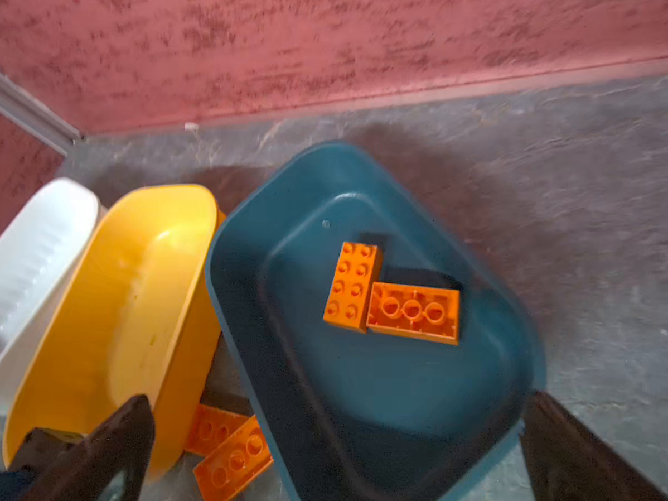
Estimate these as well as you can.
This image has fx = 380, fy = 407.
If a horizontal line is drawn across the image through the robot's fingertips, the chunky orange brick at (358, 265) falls above it.
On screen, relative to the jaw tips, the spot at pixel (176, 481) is lower.
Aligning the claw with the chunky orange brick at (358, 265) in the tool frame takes 0.024 m to the right and 0.090 m down.
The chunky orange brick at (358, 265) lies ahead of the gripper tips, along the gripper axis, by 0.187 m.
